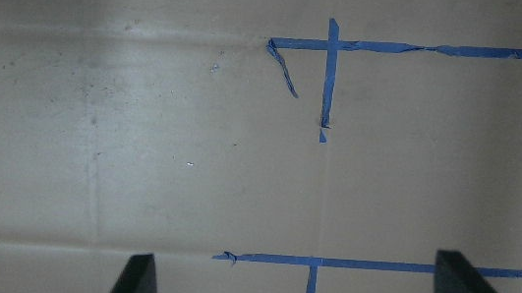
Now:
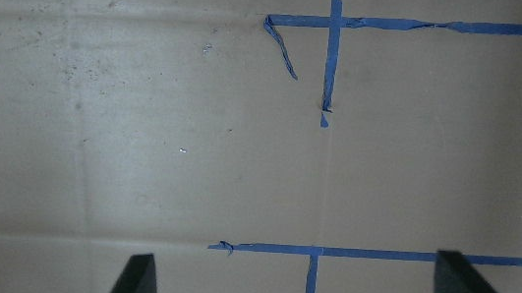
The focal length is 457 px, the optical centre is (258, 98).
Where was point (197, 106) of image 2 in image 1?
[204, 122]
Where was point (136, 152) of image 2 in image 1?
[146, 166]
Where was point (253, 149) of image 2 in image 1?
[256, 163]
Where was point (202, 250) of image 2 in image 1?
[206, 260]
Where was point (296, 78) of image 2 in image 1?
[296, 96]
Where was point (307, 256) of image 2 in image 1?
[306, 266]
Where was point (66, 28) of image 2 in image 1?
[85, 49]
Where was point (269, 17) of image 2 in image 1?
[272, 40]
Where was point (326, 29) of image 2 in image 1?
[325, 52]
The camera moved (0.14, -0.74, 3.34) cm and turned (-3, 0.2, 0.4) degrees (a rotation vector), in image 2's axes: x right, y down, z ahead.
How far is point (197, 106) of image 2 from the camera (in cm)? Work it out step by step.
Same point in image 1: (204, 122)
Lens distortion: small
With the camera's turn undone = (204, 122) rotated by (3, -0.2, -0.4) degrees = (203, 98)
Parallax in y = 98 - 106 = -8 px, too small to triangulate
Estimated depth: about 44.6 cm
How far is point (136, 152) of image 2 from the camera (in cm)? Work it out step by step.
Same point in image 1: (146, 166)
Lens distortion: small
With the camera's turn undone = (146, 166) rotated by (3, -0.2, -0.4) degrees = (145, 143)
Parallax in x = 145 - 136 = 9 px, too small to triangulate
Estimated depth: about 46.2 cm
